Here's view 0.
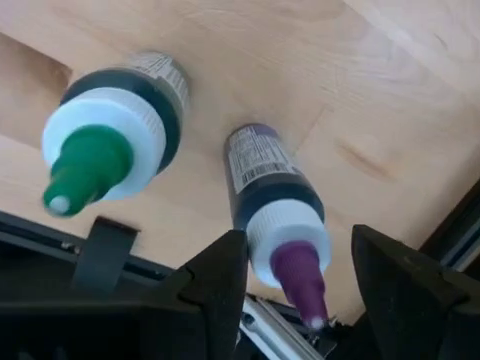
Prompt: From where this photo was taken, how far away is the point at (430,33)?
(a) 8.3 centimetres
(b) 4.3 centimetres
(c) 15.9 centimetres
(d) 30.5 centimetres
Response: c

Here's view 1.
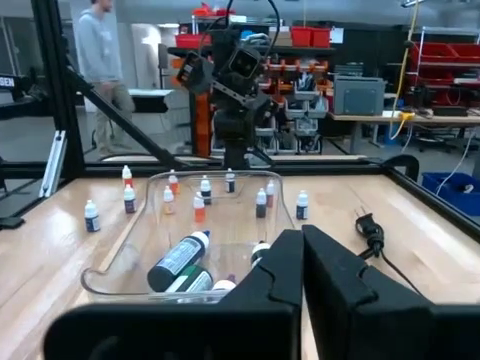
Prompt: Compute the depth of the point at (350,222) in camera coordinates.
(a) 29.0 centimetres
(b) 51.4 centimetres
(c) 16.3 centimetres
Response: b

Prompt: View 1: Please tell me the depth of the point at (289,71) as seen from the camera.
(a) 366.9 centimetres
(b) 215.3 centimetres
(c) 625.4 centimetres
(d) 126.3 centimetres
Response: b

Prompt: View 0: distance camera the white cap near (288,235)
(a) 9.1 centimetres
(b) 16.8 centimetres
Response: a

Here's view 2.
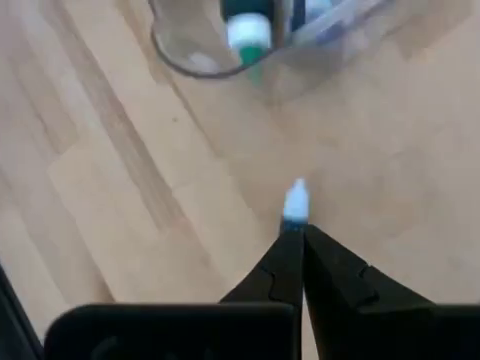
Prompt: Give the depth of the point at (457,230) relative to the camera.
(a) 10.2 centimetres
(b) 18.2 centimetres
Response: b

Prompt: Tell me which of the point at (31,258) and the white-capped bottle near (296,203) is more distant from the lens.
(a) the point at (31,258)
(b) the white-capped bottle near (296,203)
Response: a

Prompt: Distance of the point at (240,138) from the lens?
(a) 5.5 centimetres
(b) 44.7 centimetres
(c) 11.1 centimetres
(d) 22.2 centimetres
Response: d

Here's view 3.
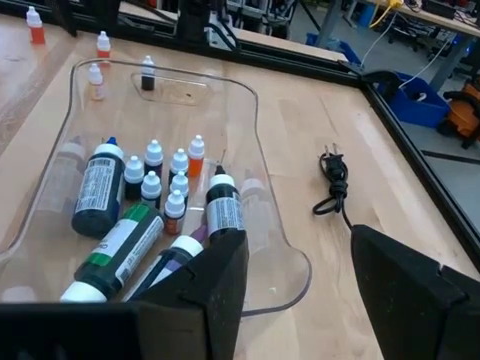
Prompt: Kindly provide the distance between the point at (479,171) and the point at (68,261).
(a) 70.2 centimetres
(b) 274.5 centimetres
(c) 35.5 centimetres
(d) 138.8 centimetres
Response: b

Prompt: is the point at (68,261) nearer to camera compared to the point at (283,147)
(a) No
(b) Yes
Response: b

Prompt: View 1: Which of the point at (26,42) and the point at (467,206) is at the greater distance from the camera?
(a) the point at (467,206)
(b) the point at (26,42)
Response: b

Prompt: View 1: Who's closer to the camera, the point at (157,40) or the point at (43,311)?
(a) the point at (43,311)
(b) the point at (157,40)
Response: a

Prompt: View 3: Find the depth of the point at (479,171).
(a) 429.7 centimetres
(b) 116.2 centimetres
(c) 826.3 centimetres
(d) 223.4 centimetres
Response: d

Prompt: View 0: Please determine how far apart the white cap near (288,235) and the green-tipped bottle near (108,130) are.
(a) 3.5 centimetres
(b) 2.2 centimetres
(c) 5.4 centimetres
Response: c

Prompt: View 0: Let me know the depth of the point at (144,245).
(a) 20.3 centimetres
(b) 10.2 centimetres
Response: a

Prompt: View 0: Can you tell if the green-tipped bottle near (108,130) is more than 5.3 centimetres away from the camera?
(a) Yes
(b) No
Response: a

